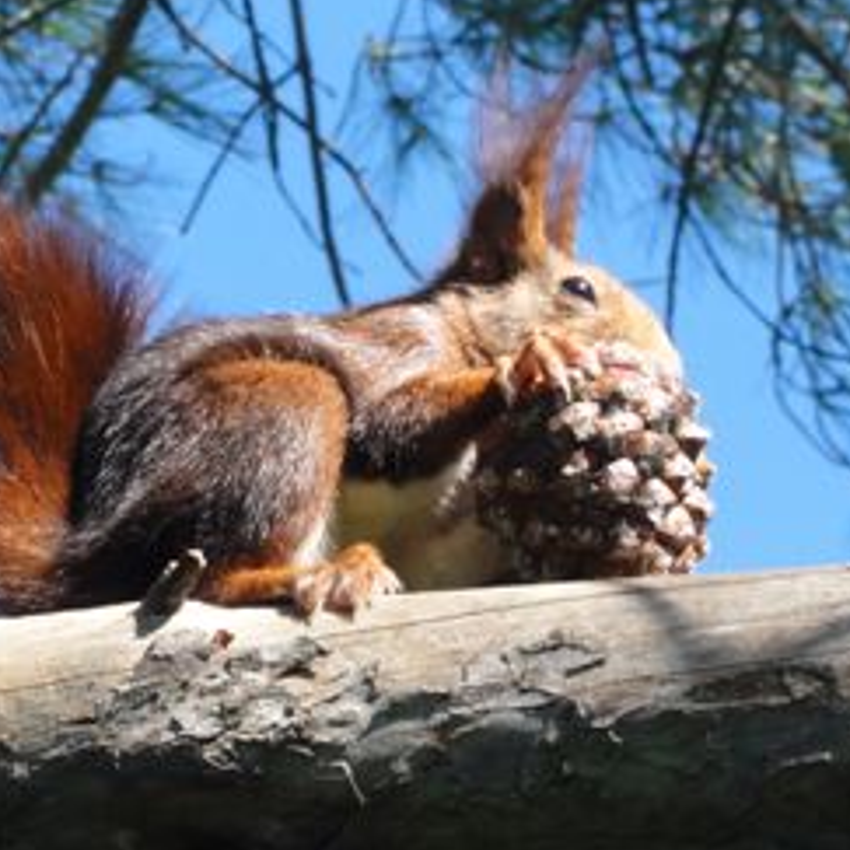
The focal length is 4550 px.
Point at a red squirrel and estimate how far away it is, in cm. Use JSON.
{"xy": [169, 407], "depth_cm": 121.2}
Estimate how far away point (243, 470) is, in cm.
118.8
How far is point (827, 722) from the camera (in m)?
0.92
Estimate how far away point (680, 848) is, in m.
0.93
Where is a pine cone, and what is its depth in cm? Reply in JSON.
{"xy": [599, 477], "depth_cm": 114.3}
